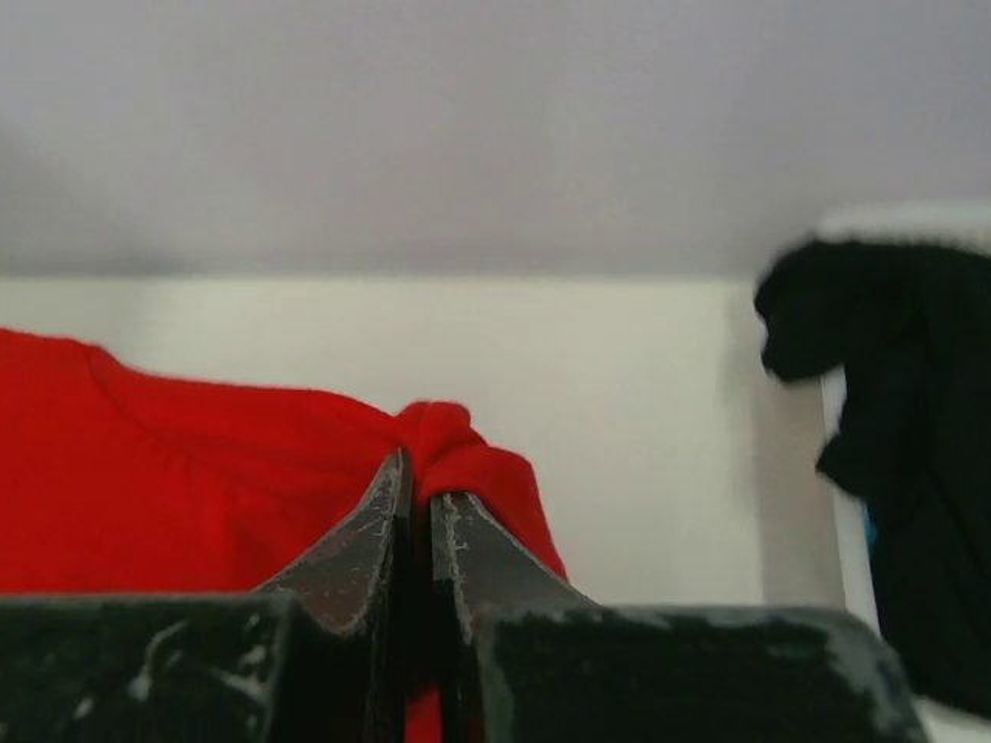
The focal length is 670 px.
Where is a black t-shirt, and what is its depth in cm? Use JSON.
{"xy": [940, 449], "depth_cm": 32.8}
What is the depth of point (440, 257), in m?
0.655
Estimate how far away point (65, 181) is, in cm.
66.2
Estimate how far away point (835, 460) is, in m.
0.363
